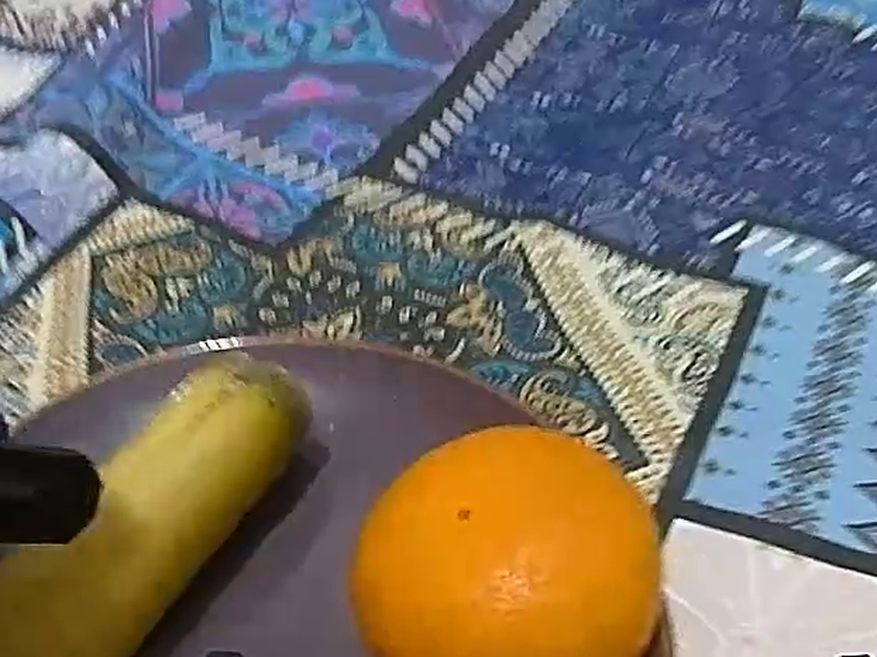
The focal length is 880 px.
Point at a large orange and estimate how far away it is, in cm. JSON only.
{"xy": [508, 559], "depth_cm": 15.9}
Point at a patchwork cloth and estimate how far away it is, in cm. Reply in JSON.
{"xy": [642, 169], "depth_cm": 32.7}
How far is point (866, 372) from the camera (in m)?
0.27
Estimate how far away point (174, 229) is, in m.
0.30
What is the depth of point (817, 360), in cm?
27.6
